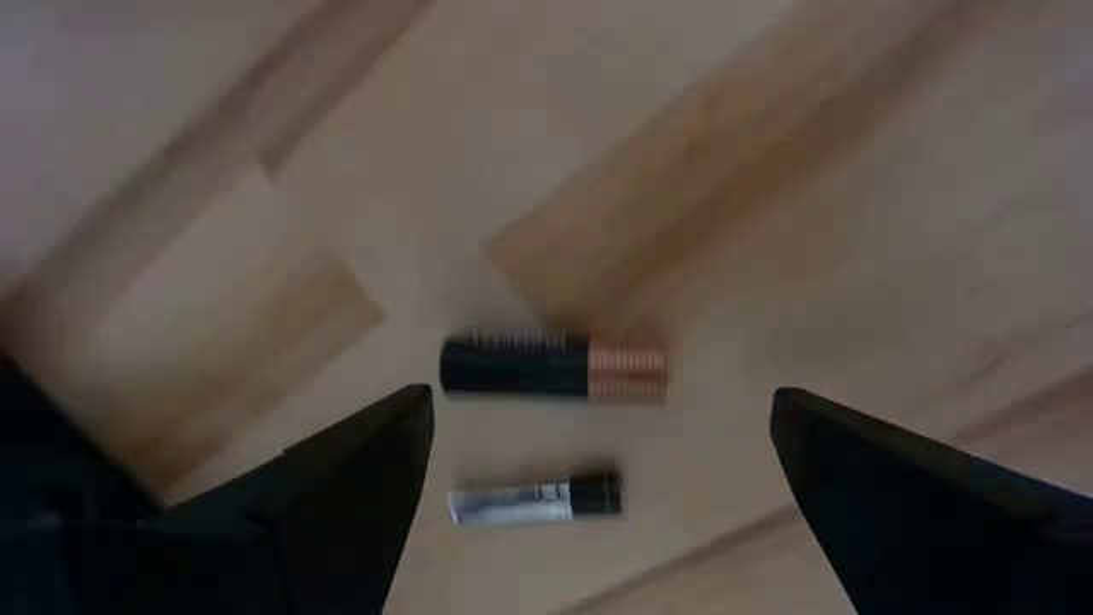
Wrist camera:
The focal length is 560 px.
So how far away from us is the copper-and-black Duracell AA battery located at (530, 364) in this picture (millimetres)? 116 millimetres
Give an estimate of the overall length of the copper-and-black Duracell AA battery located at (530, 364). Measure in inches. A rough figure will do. 2 inches
